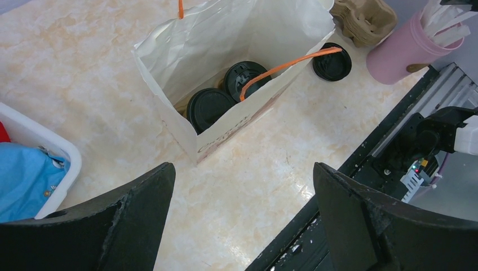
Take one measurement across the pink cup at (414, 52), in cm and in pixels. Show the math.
Real size ≈ 9.9 cm
Edge pixels: (400, 28), (423, 66)
Size in the image = √((423 - 400)² + (66 - 28)²) = 44 px
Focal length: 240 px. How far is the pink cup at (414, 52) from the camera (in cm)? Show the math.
Depth = focal length · real size / size in the image = 240 · 9.9 / 44 = 54.0 cm
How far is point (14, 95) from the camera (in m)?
0.458
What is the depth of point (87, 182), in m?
0.444
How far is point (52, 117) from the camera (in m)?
0.460
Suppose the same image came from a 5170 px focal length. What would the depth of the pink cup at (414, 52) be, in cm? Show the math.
Depth = focal length · real size / size in the image = 5170 · 9.9 / 44 = 1163.2 cm
